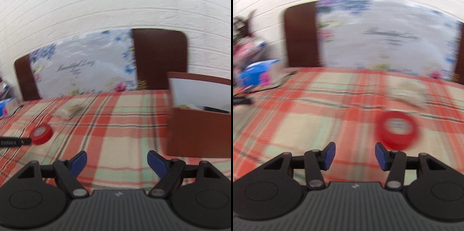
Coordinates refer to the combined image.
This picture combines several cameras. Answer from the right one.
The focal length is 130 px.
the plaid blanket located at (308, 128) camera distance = 0.21 meters
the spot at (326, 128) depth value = 0.21 meters
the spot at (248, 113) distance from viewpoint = 0.24 meters
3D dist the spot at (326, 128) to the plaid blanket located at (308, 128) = 0.03 meters
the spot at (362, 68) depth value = 0.43 meters
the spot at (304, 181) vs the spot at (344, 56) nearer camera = The spot at (304, 181)
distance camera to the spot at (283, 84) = 0.33 meters
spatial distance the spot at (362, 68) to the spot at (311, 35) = 0.21 meters
